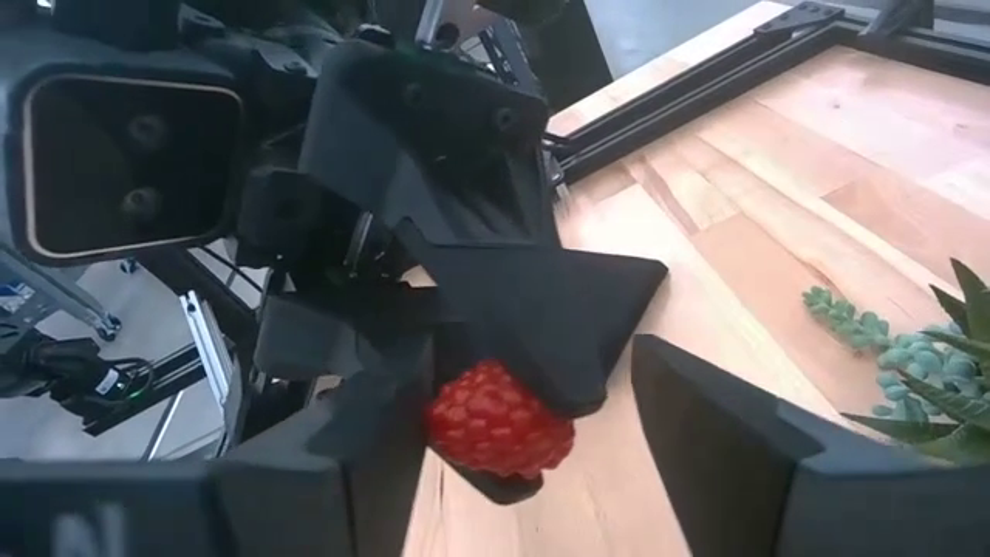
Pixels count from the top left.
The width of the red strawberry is 2.4cm.
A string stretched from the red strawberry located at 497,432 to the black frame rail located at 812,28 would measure 57.8cm.
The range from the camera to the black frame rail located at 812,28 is 49.0cm.
